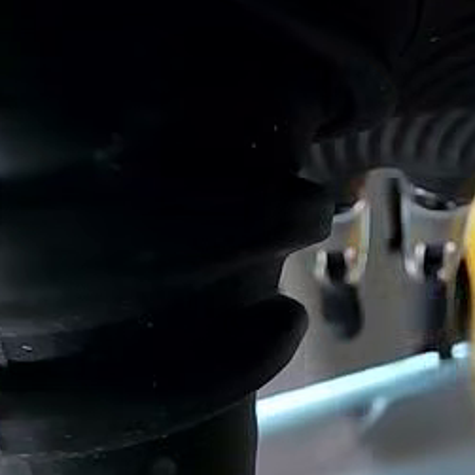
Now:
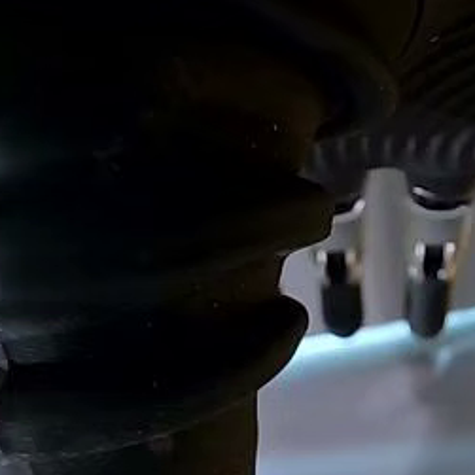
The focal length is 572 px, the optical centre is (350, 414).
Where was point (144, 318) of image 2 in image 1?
on the gripper
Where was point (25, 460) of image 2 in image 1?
on the gripper
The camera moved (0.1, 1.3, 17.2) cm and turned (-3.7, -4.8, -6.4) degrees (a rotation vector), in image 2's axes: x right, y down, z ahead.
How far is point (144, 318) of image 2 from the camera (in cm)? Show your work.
Same point in image 1: it moves with the camera, so can't triangulate
Depth by eye ≈ 5.9 cm
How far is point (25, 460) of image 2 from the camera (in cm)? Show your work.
Same point in image 1: it moves with the camera, so can't triangulate
Depth by eye ≈ 6.2 cm
